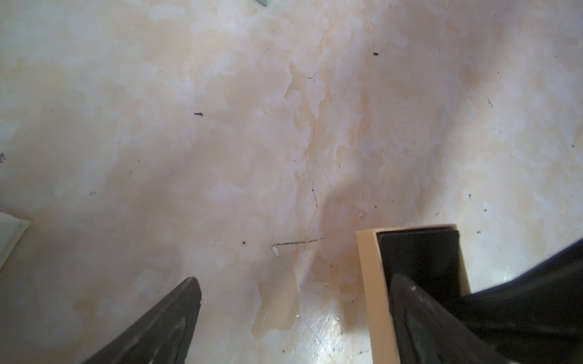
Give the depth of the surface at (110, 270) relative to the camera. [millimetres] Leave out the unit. 123
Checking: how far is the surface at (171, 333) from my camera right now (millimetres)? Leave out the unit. 78
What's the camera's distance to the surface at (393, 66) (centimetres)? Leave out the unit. 17.2
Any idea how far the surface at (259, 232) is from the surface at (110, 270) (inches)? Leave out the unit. 3.6
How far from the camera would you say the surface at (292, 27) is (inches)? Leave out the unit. 6.5
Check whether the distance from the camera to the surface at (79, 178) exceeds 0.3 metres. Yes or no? no
